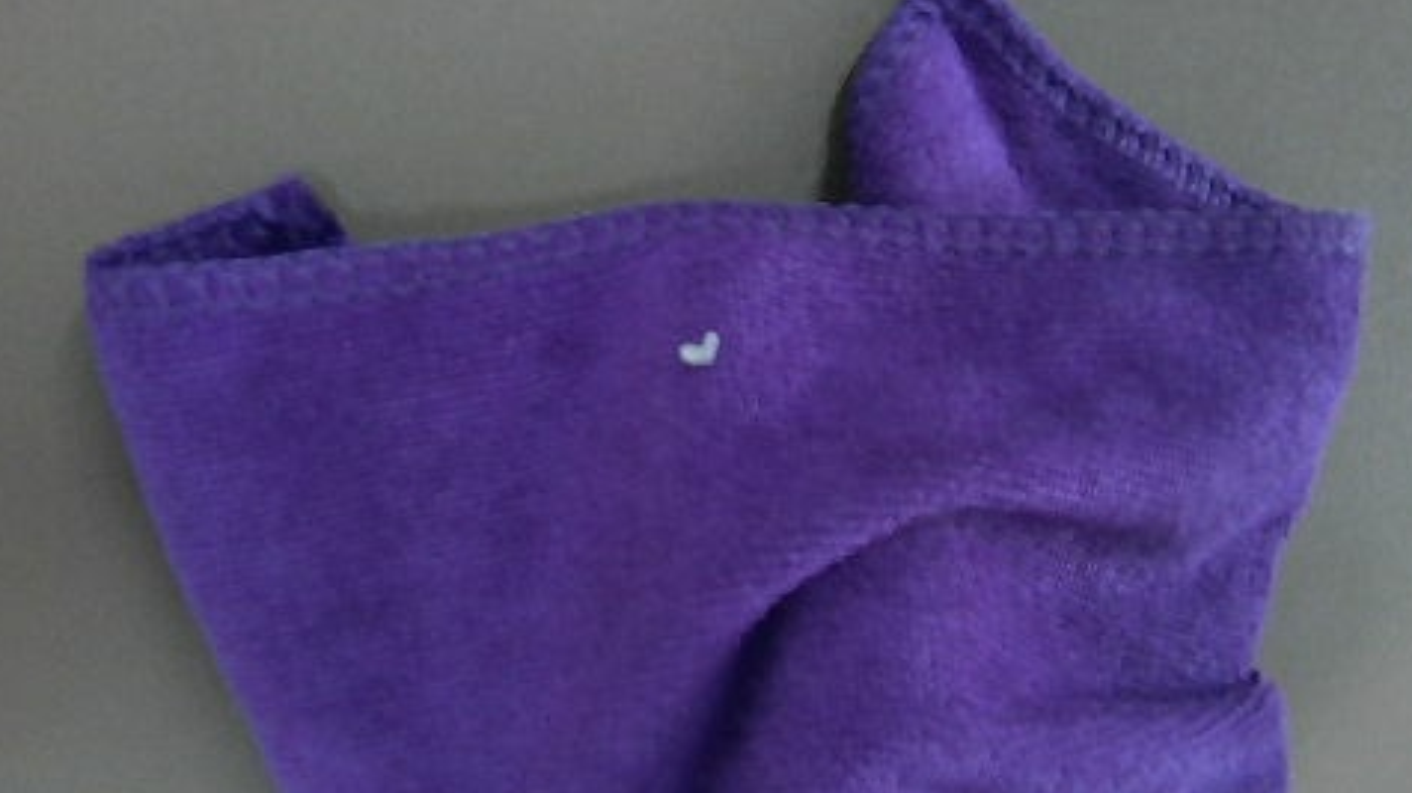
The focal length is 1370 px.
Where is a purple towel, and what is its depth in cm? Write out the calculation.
Position in the image: (723, 693)
Edge pixels: (120, 421), (1330, 421)
Apparent span = 1330 - 120 = 1210 px
Actual span ≈ 14.7 cm
Distance = focal length × actual span / apparent span = 1370 × 14.7 / 1210 = 16.6 cm
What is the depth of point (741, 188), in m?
0.18
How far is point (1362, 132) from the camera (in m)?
0.20
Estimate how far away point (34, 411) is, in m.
0.17
